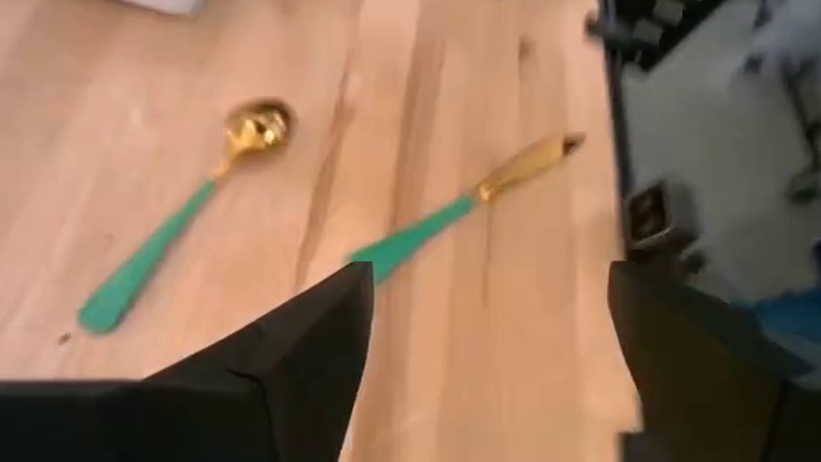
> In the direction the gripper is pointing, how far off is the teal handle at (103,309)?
10.4 cm
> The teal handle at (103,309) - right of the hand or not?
No
